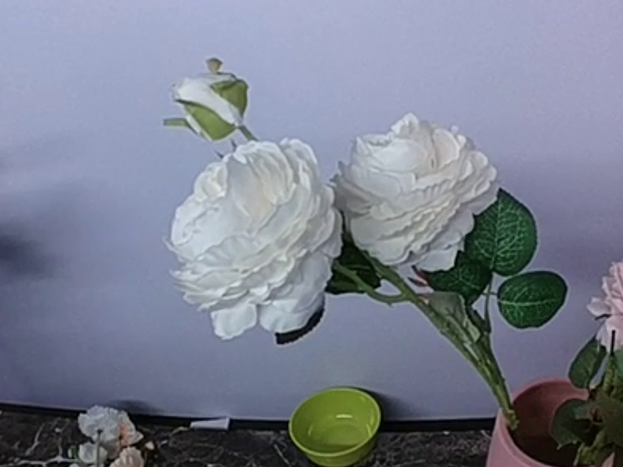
(1) Suppose the image is mirrored across its vertical midline. Is the big green leaf seen at (504, 236) then left or right of centre?
Solution: left
(2) If this image were projected onto a see-through screen, is the big green leaf seen at (504, 236) on the left or right for viewers on the projector's side?
Solution: right
